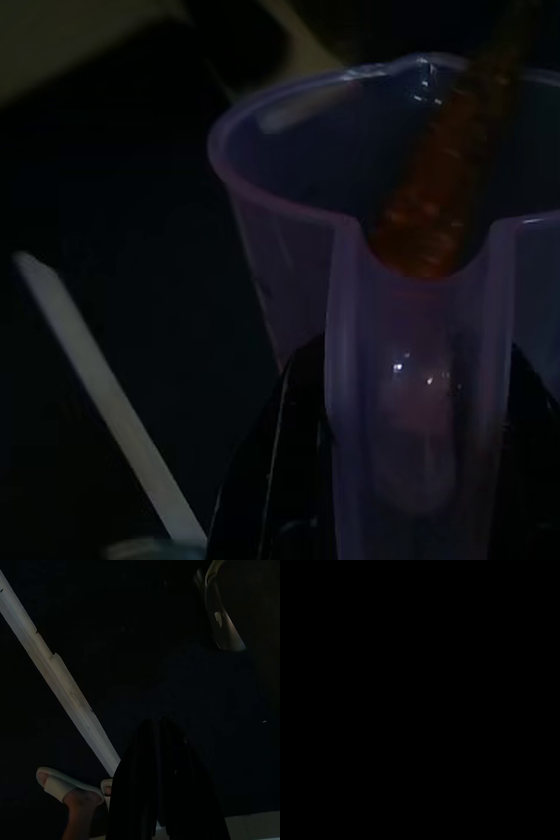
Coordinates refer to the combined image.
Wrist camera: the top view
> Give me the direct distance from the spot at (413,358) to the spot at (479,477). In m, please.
~0.018 m
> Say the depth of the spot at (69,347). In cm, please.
68.5 cm.
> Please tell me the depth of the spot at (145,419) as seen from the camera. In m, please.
That's 0.667 m.
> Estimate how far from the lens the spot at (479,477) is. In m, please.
Somewhere near 0.079 m.
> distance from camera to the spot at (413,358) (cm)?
8.5 cm or so.
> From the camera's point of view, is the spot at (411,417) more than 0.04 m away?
yes
